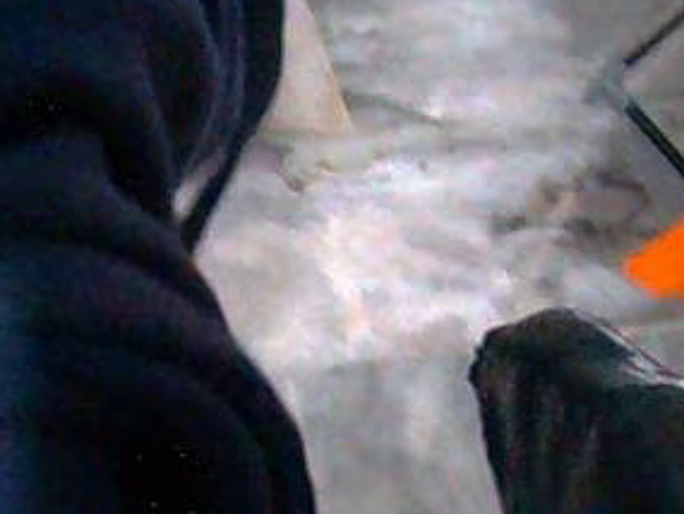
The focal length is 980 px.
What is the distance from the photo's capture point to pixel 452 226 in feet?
3.84

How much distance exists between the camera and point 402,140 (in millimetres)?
1204

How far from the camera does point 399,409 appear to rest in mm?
1017

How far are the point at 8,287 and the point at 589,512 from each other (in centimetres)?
4.7

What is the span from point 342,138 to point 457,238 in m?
0.18

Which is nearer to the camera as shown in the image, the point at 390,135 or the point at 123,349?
the point at 123,349

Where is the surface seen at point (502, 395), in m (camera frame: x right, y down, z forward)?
(0.015, 0.013, 0.097)

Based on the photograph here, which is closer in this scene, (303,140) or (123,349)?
(123,349)

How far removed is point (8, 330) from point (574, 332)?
0.175ft

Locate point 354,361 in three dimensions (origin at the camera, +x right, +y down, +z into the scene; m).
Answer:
(0.011, 0.108, 1.019)

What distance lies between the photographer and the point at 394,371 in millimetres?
1036

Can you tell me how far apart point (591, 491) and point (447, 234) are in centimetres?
108.7

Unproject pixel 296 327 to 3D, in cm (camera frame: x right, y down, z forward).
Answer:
(-4.8, 7.3, 100.7)

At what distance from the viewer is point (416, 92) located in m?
1.26

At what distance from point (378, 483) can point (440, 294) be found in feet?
0.80

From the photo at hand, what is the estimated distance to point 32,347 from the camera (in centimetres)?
6.5

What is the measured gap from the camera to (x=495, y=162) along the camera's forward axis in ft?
4.13

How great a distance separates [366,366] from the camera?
40.31 inches

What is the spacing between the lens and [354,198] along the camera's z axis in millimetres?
1123

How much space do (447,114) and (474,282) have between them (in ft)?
0.78
